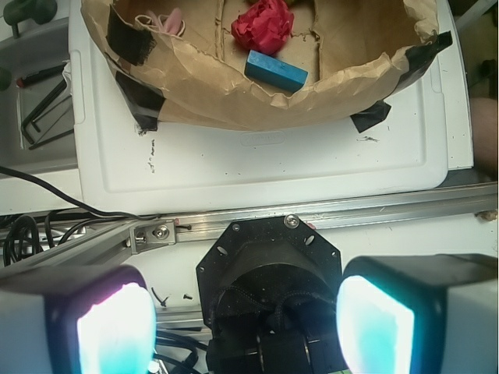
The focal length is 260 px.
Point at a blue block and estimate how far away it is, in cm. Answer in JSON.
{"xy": [276, 70], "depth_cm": 25.4}
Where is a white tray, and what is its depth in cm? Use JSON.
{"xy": [257, 164], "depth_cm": 28.4}
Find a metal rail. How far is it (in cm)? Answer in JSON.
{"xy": [327, 214], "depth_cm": 28.0}
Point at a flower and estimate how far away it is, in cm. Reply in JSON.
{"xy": [263, 24], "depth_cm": 24.1}
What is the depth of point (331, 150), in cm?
28.3
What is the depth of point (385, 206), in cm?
27.9
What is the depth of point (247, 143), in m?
0.285
